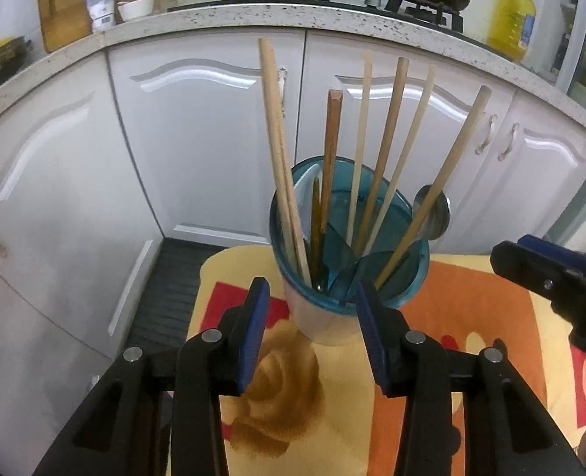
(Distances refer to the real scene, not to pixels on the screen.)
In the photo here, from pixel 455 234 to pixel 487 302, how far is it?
491mm

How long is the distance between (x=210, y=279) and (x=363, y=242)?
0.18 meters

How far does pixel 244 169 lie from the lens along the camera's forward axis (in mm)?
623

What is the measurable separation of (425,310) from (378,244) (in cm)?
12.2

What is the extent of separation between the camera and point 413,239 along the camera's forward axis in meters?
0.19

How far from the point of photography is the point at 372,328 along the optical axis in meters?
0.09

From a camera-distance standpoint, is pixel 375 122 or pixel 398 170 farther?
pixel 375 122

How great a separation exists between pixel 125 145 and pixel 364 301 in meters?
0.72

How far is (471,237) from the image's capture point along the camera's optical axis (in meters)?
0.70

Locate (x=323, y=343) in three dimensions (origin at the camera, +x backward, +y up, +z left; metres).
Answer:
(-0.250, -0.104, -0.028)

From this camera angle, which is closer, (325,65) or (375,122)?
(325,65)

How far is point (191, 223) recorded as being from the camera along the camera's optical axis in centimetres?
81.5

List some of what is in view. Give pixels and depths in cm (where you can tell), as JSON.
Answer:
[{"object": "yellow oil bottle", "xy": [510, 20]}, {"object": "metal spoon", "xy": [433, 210], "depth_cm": 17.4}, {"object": "dark brown stick", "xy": [331, 147], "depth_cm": 18.9}, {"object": "teal inner cup", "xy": [350, 287]}]

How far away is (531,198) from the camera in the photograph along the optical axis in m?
0.54

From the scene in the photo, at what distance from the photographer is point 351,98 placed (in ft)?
1.49

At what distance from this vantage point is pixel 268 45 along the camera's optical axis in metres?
0.10

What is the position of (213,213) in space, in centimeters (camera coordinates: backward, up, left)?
(-76.4, 6.9, 23.3)

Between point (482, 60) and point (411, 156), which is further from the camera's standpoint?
point (411, 156)
